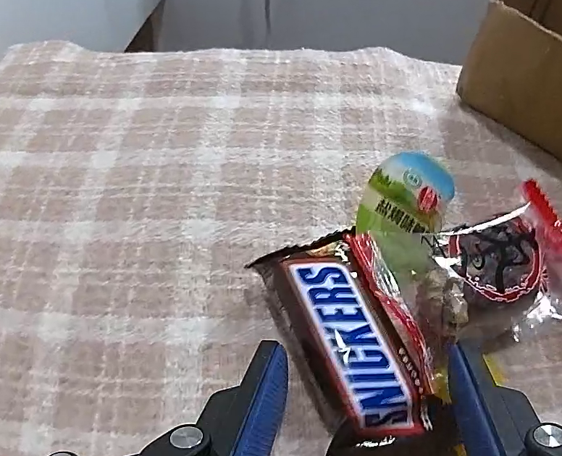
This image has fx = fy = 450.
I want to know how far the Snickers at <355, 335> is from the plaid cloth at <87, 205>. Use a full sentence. As the crow flies, the Snickers at <355, 335> to the plaid cloth at <87, 205> is 4.5 in.
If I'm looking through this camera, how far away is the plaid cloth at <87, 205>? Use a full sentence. The plaid cloth at <87, 205> has a depth from the camera of 6.5 in.
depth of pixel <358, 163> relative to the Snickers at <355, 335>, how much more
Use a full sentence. The depth of pixel <358, 163> exceeds that of the Snickers at <355, 335> by 2.6 in.
